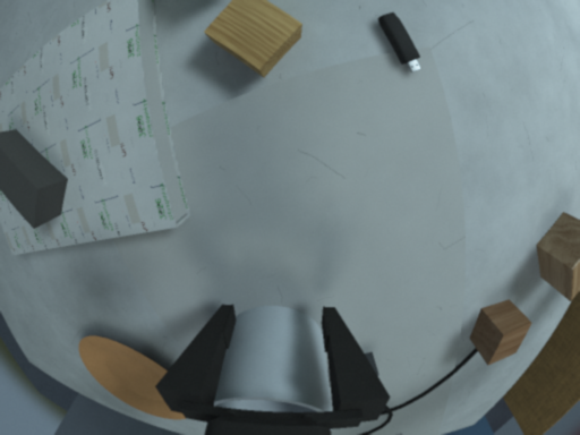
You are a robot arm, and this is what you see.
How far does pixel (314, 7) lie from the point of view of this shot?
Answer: 12.2 centimetres
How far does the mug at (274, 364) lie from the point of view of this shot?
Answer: 13.7 centimetres
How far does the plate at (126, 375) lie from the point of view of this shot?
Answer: 23.7 centimetres
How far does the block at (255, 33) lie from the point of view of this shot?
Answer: 11.0 centimetres
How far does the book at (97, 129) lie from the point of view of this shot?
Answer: 12.4 centimetres
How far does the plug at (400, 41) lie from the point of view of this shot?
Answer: 12.0 centimetres
